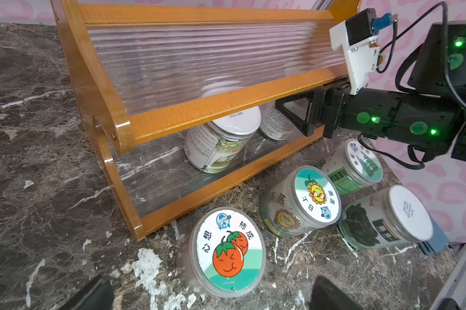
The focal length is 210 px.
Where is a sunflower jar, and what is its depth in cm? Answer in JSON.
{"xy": [299, 206], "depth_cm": 27.4}
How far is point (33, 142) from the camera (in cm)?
27.8
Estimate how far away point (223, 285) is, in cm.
19.7
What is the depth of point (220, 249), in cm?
21.1
